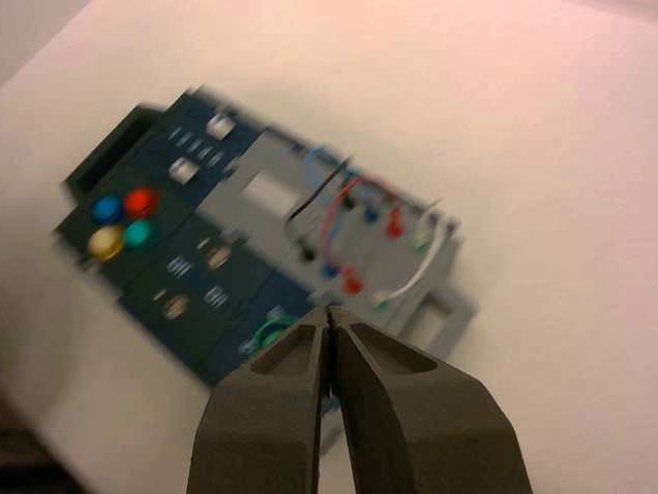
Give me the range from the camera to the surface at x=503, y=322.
39.9 cm

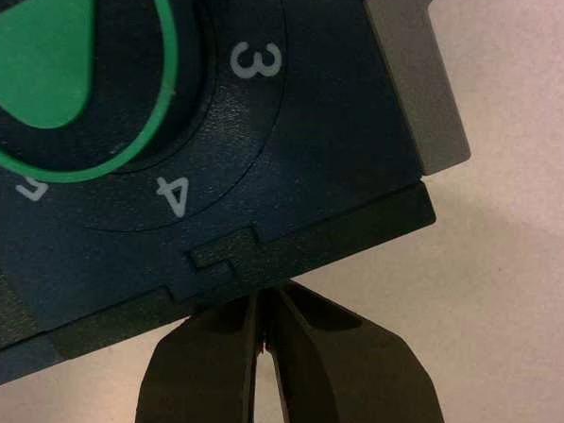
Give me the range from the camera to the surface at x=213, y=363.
7.4 cm

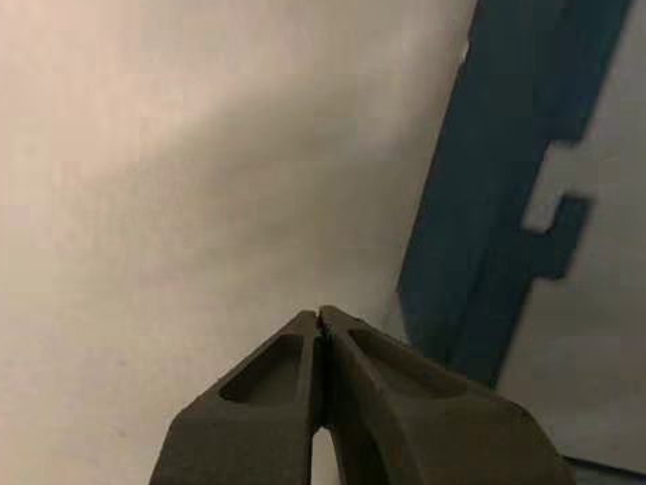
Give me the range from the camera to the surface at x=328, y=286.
21.3 cm

